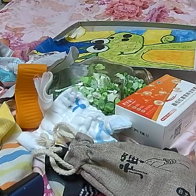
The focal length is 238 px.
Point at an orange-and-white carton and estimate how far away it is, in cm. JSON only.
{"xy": [165, 107], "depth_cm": 29.2}
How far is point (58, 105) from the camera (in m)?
0.301
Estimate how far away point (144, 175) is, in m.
0.205
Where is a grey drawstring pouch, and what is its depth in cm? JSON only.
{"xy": [143, 177], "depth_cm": 20.5}
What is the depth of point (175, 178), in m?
0.205
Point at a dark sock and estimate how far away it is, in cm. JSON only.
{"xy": [69, 188], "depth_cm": 23.0}
